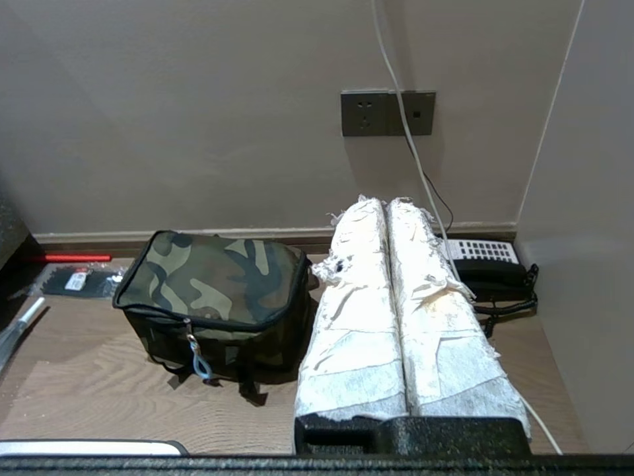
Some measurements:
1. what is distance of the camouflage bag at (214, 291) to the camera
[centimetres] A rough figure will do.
77
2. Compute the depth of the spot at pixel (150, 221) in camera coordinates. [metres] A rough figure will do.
1.04
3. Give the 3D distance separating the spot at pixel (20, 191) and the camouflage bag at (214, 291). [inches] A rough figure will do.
22
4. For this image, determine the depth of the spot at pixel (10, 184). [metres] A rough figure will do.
0.98
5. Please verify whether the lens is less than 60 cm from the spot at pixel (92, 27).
nope
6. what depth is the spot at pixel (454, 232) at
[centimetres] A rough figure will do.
100
